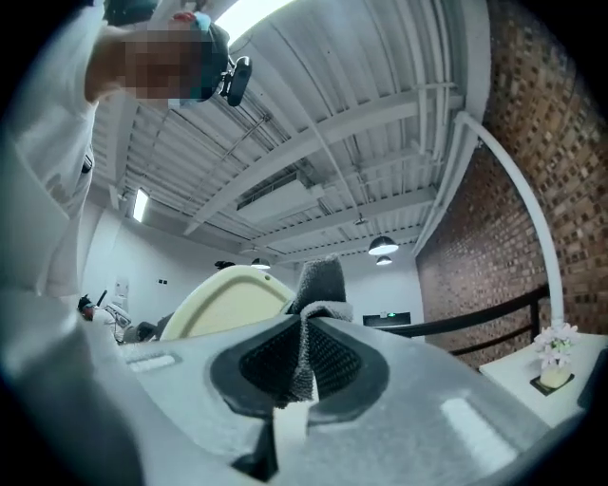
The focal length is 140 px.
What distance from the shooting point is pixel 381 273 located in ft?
17.39

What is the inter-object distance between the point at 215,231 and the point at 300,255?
3177mm

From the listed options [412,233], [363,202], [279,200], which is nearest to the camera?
[279,200]

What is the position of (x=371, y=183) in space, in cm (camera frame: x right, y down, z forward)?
(117.1, -107.0, 229.7)

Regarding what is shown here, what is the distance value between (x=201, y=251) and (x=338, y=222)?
3870 millimetres

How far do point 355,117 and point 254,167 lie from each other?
1.41 meters

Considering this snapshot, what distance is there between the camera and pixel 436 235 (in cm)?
258.7

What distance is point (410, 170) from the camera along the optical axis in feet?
6.00

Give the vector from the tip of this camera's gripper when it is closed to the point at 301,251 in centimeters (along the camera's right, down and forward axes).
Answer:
(-15.2, 22.6, 556.6)

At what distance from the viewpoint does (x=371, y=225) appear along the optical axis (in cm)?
379.4

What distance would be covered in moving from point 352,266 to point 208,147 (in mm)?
5936

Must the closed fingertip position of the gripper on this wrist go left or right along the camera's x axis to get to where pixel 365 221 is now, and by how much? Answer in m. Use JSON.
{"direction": "right", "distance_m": 1.051}

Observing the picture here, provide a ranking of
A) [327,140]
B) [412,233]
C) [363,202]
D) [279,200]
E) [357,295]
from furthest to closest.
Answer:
[357,295]
[412,233]
[363,202]
[279,200]
[327,140]

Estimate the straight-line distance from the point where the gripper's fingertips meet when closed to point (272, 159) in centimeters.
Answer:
187.9

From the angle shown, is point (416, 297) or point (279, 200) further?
point (416, 297)

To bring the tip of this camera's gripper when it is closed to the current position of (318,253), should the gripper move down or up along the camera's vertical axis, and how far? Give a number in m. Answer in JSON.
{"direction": "down", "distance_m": 0.312}

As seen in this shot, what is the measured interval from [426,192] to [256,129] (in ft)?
10.05

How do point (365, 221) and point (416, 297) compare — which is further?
point (416, 297)

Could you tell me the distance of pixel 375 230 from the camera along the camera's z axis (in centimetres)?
407.7

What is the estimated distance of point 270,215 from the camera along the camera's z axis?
266.1 cm

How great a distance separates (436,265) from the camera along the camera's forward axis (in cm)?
280.1

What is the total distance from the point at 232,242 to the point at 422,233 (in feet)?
18.96

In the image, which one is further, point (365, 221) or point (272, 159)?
point (365, 221)

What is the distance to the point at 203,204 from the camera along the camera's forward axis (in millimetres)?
2687

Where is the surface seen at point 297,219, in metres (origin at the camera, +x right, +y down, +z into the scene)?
(-0.191, -0.597, 3.474)

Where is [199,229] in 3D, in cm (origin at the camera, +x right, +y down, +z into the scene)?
(-313.1, -43.8, 364.5)

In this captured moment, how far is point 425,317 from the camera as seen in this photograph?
3.96 m
